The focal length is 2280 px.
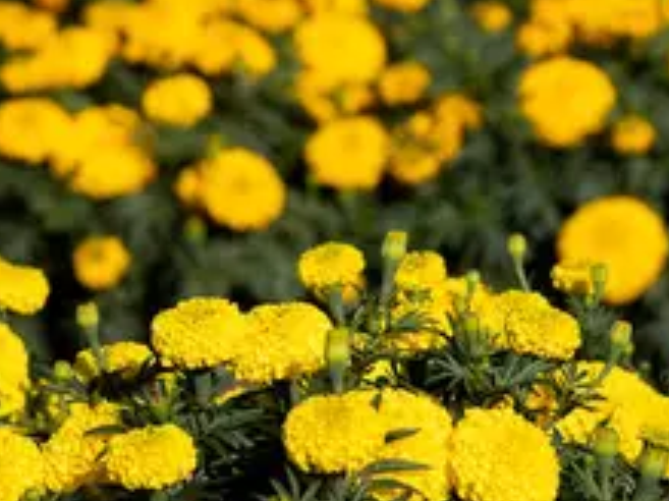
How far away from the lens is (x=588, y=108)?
4673 mm

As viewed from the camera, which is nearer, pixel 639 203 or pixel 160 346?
pixel 160 346

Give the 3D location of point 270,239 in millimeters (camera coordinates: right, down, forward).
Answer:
(-132, -22, 4724)

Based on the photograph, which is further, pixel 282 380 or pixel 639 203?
pixel 639 203

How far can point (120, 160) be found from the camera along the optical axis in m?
4.77

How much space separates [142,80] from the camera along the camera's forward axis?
4.97 metres

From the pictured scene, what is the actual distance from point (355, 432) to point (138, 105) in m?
2.33

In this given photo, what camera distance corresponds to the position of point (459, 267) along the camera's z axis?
471 cm

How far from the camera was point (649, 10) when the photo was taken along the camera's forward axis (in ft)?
16.5

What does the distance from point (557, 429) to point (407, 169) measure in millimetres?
1844

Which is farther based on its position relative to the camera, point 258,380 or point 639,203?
point 639,203

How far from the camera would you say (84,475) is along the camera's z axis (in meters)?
2.95

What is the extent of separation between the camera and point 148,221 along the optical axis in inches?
187

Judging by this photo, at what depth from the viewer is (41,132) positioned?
15.9ft

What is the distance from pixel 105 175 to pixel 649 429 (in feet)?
6.75

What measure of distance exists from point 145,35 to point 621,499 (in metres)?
2.36

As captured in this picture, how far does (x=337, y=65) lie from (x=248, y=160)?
38cm

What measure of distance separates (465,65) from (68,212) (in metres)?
0.91

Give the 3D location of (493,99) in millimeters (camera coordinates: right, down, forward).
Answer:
(340, -324, 4868)

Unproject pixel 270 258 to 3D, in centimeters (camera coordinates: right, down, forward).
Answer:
(-13, 2, 469)

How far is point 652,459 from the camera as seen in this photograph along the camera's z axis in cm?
277
